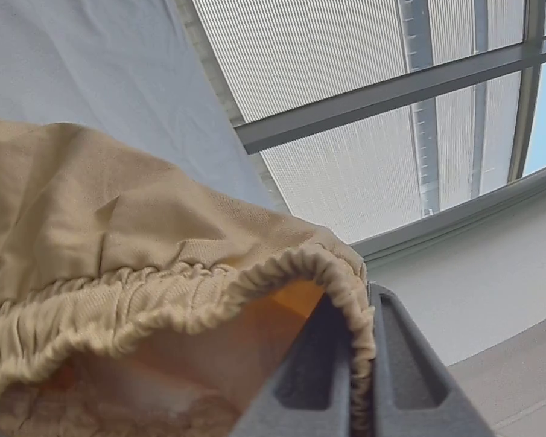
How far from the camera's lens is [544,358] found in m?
1.746

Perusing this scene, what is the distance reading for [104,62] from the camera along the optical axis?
56.0cm

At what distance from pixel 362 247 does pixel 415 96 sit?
3.307 ft

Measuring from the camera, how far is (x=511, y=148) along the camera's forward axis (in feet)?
5.509

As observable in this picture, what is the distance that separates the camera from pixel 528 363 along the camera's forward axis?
1792 mm

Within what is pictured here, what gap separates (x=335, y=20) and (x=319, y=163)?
0.723 meters

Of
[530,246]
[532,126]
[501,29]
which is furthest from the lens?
[530,246]

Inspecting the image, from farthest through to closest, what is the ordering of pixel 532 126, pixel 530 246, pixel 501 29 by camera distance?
pixel 530 246
pixel 532 126
pixel 501 29

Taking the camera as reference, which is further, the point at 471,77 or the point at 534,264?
the point at 534,264

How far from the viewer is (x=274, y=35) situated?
1.168 m

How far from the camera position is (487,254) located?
1766 millimetres

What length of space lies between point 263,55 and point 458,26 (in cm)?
96.6

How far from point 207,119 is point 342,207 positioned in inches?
41.40

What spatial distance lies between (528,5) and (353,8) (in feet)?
3.291

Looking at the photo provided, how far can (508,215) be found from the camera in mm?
1814

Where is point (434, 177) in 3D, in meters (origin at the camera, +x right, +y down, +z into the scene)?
(0.983, -0.221, 1.755)

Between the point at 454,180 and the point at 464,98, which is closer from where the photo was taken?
the point at 464,98

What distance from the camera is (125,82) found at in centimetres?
62.7

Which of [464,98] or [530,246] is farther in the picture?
[530,246]

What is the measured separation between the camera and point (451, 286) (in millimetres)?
1774

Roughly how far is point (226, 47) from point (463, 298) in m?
1.895

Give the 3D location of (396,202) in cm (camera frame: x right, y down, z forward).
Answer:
(76.2, -7.8, 187.6)

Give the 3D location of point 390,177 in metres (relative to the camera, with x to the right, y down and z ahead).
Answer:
(0.666, -0.217, 1.710)
